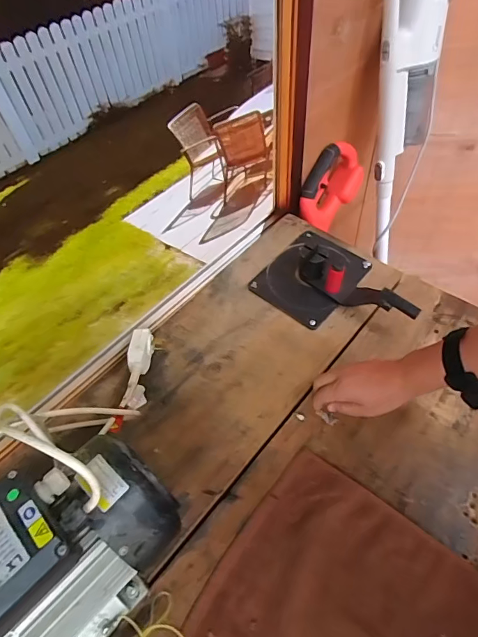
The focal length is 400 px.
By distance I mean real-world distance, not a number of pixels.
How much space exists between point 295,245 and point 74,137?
0.471m

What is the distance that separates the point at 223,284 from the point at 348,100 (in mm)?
459

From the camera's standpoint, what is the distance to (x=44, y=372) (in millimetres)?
584

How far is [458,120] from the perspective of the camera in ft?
3.106

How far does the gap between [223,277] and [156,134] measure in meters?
0.318

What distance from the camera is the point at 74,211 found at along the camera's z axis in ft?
1.610

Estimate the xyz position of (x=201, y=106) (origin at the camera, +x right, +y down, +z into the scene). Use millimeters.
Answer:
(-52, -290, 548)

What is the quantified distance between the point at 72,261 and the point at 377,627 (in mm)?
569

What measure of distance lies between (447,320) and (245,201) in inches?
16.31

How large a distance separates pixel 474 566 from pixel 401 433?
17.2cm

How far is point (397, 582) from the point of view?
1.562ft

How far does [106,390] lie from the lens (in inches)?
25.91

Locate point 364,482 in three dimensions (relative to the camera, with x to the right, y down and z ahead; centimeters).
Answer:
(17.1, 22.4, 54.6)

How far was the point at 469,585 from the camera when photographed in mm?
464

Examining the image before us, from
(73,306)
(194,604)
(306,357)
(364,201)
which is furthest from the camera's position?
(364,201)

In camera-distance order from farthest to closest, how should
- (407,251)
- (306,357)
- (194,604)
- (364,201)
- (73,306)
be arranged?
(407,251)
(364,201)
(306,357)
(73,306)
(194,604)

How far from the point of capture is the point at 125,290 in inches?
24.61

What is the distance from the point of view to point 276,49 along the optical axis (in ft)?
1.982

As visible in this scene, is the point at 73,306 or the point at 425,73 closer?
the point at 73,306

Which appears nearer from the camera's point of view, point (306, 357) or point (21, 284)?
point (21, 284)

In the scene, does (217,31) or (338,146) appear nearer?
(217,31)

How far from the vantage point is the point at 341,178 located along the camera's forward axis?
0.906 meters

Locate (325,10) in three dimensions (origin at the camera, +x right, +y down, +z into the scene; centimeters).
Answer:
(13.8, -49.5, 64.5)
